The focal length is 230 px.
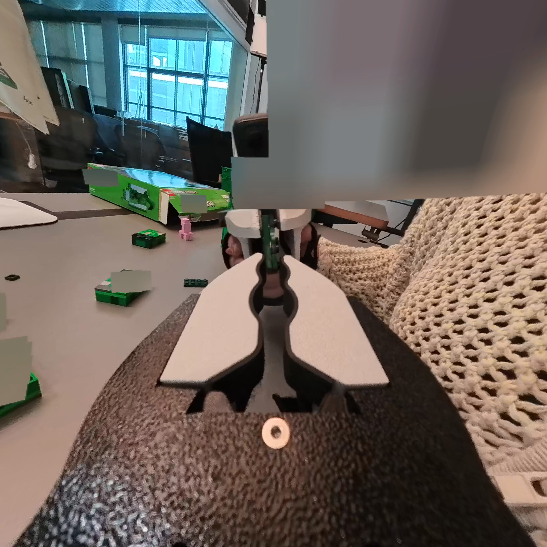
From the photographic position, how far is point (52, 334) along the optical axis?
19.6 centimetres

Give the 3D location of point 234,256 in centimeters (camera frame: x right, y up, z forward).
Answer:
(-4.1, 1.8, 24.3)

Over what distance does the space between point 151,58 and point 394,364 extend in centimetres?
670.7

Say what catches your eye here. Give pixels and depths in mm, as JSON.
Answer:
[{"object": "green lego box", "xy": [153, 192], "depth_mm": 496}, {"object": "knitted sleeve", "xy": [458, 296], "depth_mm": 134}, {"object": "dark green block", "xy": [148, 238], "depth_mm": 385}, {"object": "grey table", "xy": [74, 340], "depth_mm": 196}, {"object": "small dark plate", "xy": [195, 282], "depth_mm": 316}]

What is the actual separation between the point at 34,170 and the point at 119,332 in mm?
3604

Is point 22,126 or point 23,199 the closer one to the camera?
point 23,199

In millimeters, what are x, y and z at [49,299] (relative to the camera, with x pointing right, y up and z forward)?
(-227, -26, 233)

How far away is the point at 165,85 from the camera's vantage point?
15.381ft

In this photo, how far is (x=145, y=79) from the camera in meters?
4.715

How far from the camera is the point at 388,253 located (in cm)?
30.4

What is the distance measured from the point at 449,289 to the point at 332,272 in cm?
16.9

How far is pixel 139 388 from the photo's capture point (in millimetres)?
62

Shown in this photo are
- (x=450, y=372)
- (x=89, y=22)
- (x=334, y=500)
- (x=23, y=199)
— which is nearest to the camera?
(x=334, y=500)

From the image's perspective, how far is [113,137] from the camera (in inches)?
122.26

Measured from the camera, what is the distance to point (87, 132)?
2.568 meters

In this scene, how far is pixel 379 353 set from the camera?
7.2 cm

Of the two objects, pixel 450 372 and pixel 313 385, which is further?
pixel 450 372

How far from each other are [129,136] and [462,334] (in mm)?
4223
